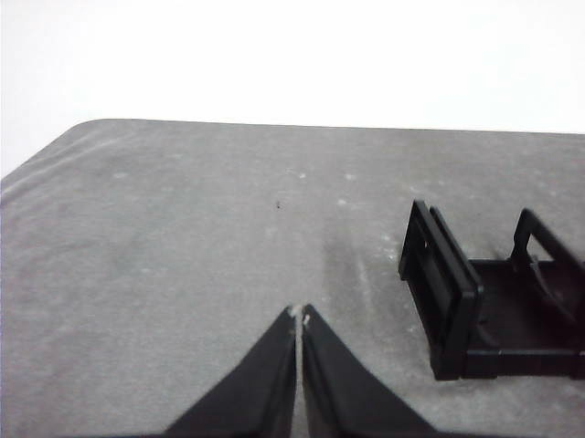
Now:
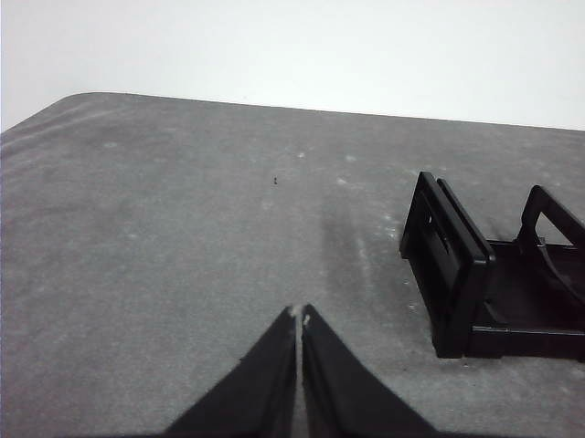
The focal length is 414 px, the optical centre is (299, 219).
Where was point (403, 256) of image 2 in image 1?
[402, 278]
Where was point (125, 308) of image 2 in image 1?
[141, 344]
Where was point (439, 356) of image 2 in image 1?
[437, 378]
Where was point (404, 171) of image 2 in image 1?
[402, 187]
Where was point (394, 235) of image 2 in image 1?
[393, 257]
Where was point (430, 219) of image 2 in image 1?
[425, 244]
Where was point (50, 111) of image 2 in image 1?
[60, 143]
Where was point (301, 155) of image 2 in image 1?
[302, 176]
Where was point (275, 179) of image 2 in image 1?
[278, 203]
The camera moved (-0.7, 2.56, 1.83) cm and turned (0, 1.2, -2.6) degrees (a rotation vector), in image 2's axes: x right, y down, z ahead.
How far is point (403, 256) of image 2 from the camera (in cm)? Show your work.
Match in image 1: (402, 278)
Lens distortion: small
Without the rotation = (402, 278) rotated by (0, -1.2, 2.6) degrees = (390, 282)
Parallax in y = 282 − 256 = 26 px
Pixels from centre = 282 − 219 = 63 px
Depth = (focal length × move down − pixels from centre × move ahead) / parallax = (414 × 2.56 − 63 × 1.83) / 26 = (1059.84 − 115.29) / 26 = 944.55 / 26 = 36.3 cm
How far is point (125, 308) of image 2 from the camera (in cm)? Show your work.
Match in image 1: (141, 344)
Lens distortion: small
Without the rotation = (141, 344) rotated by (0, -1.2, 2.6) degrees = (125, 337)
Parallax in y = 337 − 308 = 29 px
Pixels from centre = 337 − 219 = 118 px
Depth = (focal length × move down − pixels from centre × move ahead) / parallax = (414 × 2.56 − 118 × 1.83) / 29 = (1059.84 − 215.94) / 29 = 843.9 / 29 = 29.1 cm
